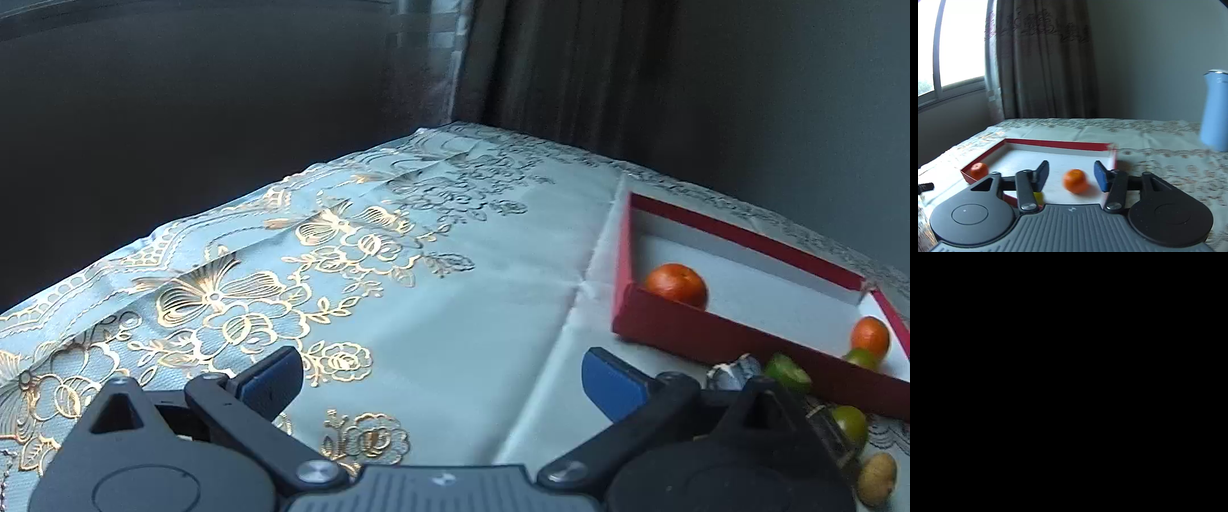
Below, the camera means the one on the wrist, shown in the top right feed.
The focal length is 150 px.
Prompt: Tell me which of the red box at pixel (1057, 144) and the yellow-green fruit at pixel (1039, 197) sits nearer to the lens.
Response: Closer: the yellow-green fruit

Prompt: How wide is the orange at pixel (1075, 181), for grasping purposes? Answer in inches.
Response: My estimate is 1.6 in.

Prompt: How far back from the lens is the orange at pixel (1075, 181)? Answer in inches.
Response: It's 8.9 in away.

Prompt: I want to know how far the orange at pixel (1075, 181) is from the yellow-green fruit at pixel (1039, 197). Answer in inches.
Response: My estimate is 2.5 in.

